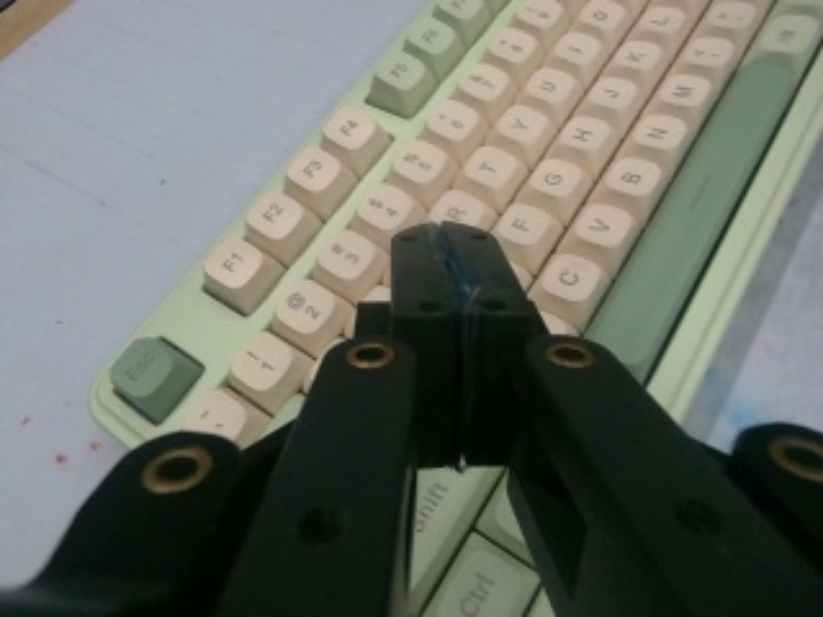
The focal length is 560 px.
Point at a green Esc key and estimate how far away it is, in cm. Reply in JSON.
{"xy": [153, 371], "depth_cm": 14.8}
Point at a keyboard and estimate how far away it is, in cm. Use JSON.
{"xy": [595, 127], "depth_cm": 16.8}
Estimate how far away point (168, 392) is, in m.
0.149
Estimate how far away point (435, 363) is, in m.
0.087
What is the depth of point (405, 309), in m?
0.086
